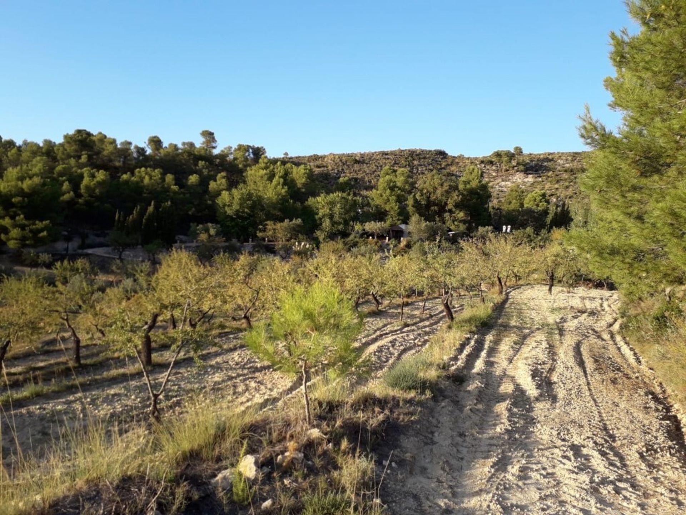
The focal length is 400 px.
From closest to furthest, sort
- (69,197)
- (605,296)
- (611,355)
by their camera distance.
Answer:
(611,355) → (605,296) → (69,197)

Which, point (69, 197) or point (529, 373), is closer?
point (529, 373)

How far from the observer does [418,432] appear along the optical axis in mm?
6219

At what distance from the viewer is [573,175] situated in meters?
70.6

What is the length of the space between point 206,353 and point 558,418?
521 inches

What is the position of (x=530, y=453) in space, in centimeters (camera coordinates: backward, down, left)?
(-590, 287, -275)

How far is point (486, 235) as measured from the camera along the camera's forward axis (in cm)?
4353

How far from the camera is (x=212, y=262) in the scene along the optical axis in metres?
32.8

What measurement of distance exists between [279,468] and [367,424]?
1.69 m

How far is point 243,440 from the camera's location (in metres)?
4.83

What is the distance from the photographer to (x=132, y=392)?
1184 centimetres

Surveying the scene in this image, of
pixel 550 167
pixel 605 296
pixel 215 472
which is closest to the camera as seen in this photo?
pixel 215 472

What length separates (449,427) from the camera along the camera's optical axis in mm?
6691

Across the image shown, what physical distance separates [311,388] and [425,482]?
388 centimetres

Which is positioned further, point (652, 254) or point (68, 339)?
point (68, 339)

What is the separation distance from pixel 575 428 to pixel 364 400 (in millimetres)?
3707

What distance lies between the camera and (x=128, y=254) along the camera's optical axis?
37750 mm

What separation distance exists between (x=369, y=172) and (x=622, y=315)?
2512 inches

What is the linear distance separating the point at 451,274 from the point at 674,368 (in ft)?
35.8

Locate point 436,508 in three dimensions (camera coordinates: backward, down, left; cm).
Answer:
(-440, 274, -102)

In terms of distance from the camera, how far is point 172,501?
359 centimetres

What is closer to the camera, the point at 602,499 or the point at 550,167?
the point at 602,499

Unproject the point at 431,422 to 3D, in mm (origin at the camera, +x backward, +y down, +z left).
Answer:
(-6719, 2744, -1481)
